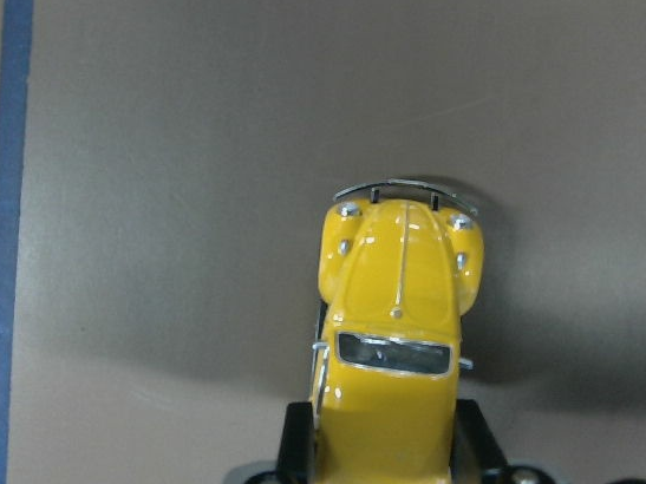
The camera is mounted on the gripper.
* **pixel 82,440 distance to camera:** 19.6 centimeters
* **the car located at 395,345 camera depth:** 14.1 centimeters
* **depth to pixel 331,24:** 17.4 centimeters
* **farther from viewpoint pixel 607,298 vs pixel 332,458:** pixel 607,298
